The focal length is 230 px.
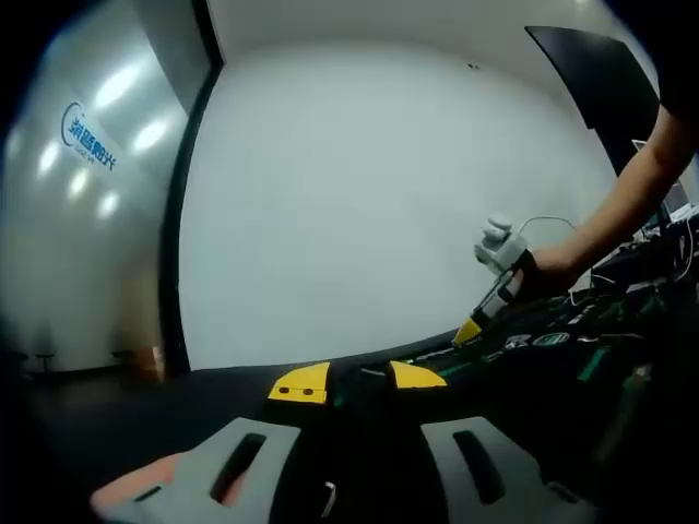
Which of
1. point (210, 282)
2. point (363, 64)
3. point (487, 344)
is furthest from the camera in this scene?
point (363, 64)

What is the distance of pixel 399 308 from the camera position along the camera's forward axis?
655mm

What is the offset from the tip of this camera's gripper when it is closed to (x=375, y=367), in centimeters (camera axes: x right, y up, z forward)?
(3.5, -11.1, 20.3)

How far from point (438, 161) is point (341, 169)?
38.1cm

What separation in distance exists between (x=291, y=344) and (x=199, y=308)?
0.309 metres

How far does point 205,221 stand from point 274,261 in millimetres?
289

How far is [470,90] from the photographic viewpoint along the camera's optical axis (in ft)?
3.167

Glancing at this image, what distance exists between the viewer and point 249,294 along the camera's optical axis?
0.613m

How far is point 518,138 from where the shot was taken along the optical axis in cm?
92.1

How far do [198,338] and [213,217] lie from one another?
388mm

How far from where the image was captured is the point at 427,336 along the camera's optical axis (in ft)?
2.120

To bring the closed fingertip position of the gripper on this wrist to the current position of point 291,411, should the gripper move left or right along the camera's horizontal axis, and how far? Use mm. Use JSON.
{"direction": "left", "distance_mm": 20}

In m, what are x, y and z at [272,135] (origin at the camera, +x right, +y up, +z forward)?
(-0.305, 0.470, 0.734)

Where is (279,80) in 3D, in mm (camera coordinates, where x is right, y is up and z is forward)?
(-362, 873, 814)

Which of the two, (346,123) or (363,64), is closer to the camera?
(346,123)

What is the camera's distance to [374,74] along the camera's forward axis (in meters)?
0.883

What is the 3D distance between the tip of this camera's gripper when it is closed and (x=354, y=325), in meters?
0.523

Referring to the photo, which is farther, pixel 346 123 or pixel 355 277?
pixel 346 123

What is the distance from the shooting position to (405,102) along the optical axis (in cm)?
85.1

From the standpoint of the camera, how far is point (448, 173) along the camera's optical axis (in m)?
0.782

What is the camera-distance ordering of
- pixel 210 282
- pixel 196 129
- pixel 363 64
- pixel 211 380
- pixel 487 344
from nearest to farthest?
pixel 487 344 < pixel 211 380 < pixel 210 282 < pixel 196 129 < pixel 363 64

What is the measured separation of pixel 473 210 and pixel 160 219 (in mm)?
1095

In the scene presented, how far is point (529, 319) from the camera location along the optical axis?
33.5 centimetres

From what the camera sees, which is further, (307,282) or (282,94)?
(282,94)

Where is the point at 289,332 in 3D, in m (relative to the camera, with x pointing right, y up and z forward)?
(-0.179, -0.196, 0.605)

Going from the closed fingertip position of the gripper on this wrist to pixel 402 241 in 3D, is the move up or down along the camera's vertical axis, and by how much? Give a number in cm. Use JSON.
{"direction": "up", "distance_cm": 11.2}

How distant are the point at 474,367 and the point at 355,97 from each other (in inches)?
40.86
